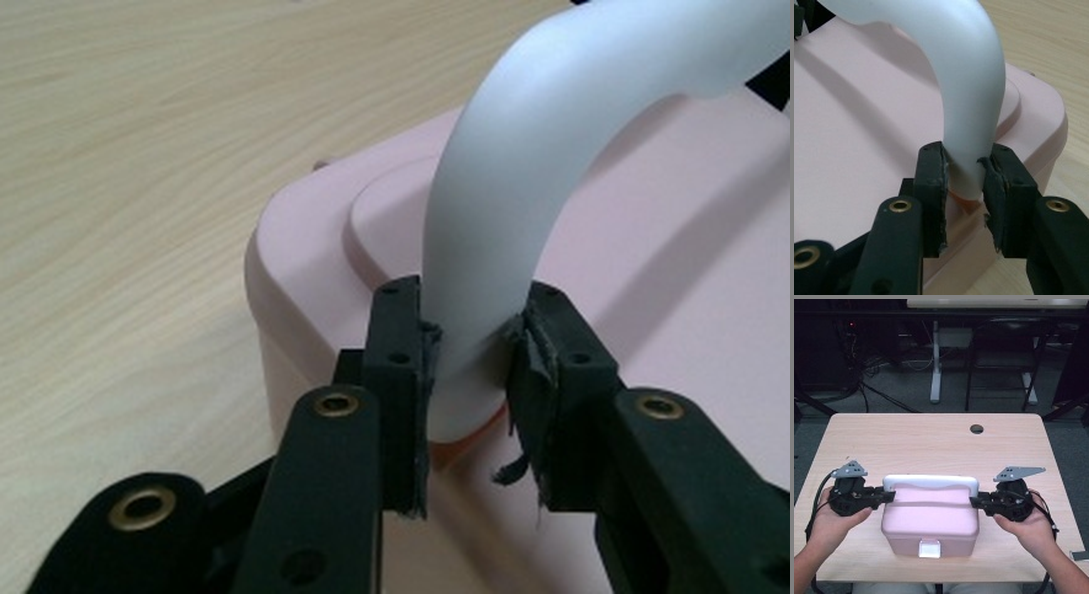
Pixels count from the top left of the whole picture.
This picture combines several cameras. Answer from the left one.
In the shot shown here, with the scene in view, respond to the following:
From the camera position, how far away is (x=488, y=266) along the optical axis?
0.269ft

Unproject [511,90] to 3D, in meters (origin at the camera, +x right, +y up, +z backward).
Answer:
(0.016, 0.028, -0.073)

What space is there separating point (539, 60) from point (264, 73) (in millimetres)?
368

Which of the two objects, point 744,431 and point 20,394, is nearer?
point 744,431

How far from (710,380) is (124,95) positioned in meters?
0.378

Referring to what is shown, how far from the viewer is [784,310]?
0.155m

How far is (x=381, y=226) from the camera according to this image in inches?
5.94

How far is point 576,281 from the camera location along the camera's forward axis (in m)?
0.150

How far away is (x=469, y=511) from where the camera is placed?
0.307 feet

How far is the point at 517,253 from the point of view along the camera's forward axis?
0.267ft

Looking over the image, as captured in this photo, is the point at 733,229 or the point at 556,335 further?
the point at 733,229

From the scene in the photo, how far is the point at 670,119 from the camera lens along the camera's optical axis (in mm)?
202

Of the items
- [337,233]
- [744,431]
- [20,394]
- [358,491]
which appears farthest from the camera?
[20,394]

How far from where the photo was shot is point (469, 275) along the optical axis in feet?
0.272

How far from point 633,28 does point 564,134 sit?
17 mm

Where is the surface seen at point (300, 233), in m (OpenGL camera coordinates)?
(-0.028, 0.019, -0.161)
